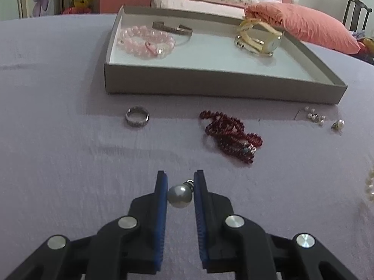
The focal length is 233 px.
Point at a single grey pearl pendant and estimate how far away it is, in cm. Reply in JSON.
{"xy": [179, 193], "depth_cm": 11.8}
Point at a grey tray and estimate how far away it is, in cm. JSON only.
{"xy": [218, 84], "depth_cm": 24.1}
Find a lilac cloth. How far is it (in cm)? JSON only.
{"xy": [12, 177], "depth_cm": 14.3}
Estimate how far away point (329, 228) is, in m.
0.152
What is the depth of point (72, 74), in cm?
25.0
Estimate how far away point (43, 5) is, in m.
1.423
